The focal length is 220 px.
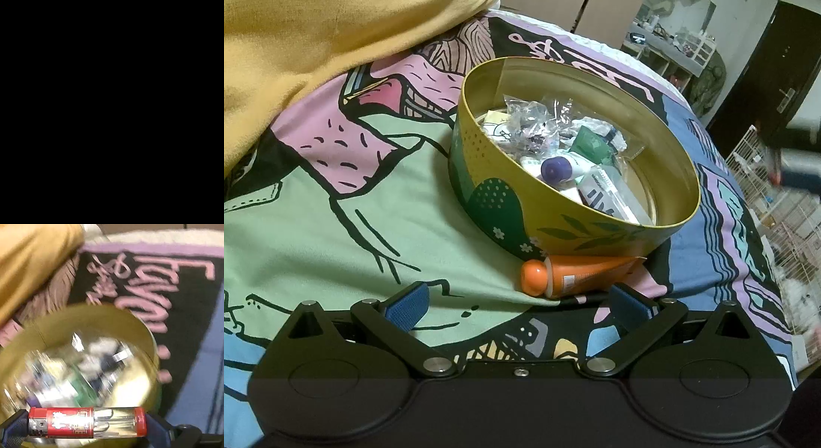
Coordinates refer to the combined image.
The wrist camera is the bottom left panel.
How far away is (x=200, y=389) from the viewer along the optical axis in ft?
1.040

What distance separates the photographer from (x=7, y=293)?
0.553 meters

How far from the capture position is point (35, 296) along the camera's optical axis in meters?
0.642

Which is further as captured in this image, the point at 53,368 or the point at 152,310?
the point at 152,310

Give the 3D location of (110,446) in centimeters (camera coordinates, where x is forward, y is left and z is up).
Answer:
(24.8, -0.1, -13.3)

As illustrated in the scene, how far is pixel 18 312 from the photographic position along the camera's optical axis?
0.584 m

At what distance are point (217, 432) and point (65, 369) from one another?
268 mm

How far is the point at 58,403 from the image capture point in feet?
0.960

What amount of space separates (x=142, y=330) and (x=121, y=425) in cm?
23.7

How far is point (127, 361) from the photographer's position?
0.370m

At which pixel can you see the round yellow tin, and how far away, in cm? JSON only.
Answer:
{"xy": [72, 375], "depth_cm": 37.2}

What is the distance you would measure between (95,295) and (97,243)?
422mm

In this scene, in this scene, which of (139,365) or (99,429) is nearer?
(99,429)

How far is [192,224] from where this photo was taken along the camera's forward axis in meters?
1.843

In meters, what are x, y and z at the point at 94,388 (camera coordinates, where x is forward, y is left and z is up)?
(0.349, 0.027, -0.083)

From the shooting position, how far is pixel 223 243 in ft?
2.240

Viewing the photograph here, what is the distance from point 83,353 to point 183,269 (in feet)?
1.280

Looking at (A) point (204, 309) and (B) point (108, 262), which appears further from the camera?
(B) point (108, 262)

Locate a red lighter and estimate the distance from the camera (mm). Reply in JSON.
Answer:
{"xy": [87, 422], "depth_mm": 120}
